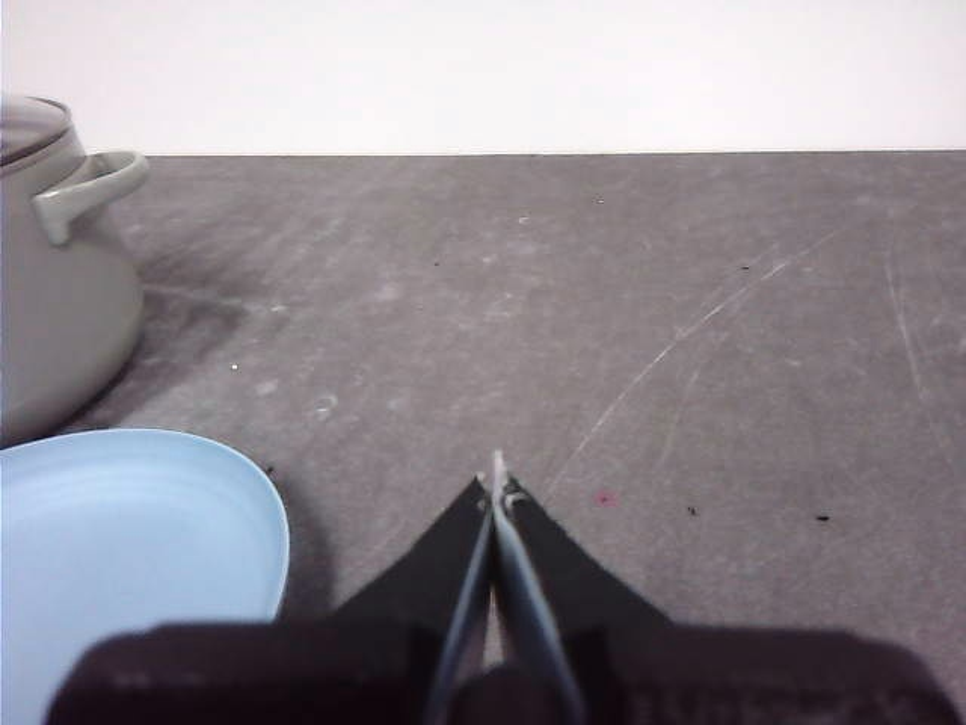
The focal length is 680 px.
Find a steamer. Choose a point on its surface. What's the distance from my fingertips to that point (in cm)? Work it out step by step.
Where the fingertips would meet: pixel (494, 491), depth ≈ 13.4 cm
Steamer: pixel (53, 280), depth ≈ 32.7 cm
Ahead = object depth − fingertip depth = 32.7 − 13.4 = 19.3 cm
Right of the fingertips ≈ -21.1 cm
Down from the fingertips ≈ -6.4 cm
Distance = √(ahead² + right² + down²) = √(19.3² + (-21.1)² + (-6.4)²) = 29.3 cm
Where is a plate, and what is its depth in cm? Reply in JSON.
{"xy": [127, 553], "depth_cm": 28.1}
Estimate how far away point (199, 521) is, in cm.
29.4
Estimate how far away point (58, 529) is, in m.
0.294
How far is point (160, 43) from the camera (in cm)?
75.2
